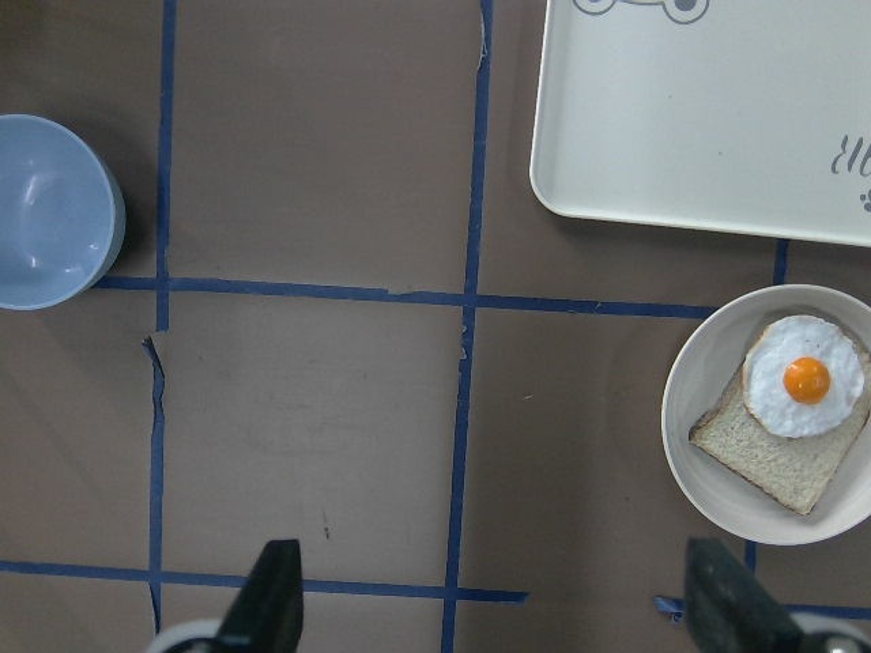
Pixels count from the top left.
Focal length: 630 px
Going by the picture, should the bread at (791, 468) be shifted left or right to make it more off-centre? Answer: right
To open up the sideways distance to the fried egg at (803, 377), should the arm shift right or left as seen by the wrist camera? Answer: left
